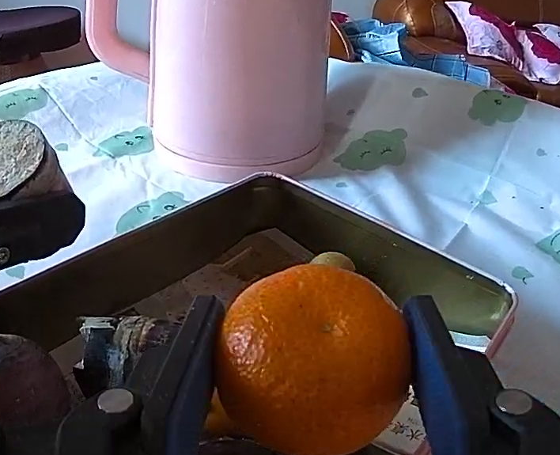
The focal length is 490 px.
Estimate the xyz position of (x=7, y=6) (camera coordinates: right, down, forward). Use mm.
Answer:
(-1332, -1015, 1889)

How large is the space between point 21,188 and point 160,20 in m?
0.23

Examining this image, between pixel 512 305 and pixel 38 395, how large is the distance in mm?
178

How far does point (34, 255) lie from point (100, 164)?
235 millimetres

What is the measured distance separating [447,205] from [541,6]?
3014mm

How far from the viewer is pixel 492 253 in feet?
0.94

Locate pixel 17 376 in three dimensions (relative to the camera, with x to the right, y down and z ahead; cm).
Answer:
(-8.4, 4.9, 13.5)

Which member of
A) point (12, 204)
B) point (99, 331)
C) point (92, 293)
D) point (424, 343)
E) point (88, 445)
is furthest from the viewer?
point (92, 293)

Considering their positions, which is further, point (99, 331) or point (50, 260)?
point (50, 260)

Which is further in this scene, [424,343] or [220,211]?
[220,211]

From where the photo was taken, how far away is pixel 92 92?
1.365 feet

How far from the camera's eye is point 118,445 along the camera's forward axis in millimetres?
72

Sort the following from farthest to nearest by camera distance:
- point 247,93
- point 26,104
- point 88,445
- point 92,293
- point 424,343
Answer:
point 26,104, point 247,93, point 92,293, point 424,343, point 88,445

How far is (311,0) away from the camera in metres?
0.30

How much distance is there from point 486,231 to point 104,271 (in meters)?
0.24

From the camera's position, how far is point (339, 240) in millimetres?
251

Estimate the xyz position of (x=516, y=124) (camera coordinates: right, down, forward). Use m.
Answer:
(0.191, -0.081, 0.354)

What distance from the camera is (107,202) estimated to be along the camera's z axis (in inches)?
12.04

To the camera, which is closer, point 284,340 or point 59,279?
point 284,340

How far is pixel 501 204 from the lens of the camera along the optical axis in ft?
1.08

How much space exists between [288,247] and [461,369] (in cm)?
18.8

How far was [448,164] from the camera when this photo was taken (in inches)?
14.03

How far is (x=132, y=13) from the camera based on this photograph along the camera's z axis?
209.3 centimetres
